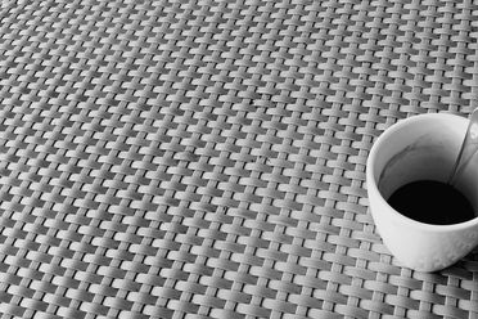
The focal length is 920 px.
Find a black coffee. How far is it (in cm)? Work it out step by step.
Location: (432, 203)
Endpoints: (391, 196), (473, 211)
Size in the image = sqrt((473 - 391)^2 + (211 - 196)^2) = 83 px
Real size: about 4.1 cm
Depth = focal length * real size / size in the image = 920 * 4.1 / 83 = 45.4 cm
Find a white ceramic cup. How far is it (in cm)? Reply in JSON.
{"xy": [474, 182], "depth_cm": 43.5}
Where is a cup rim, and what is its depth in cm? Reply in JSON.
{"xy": [424, 225], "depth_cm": 39.8}
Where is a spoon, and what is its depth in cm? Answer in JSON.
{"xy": [474, 138], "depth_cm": 42.4}
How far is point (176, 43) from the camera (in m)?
0.551
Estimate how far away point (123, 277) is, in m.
0.461
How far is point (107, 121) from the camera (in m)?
0.518
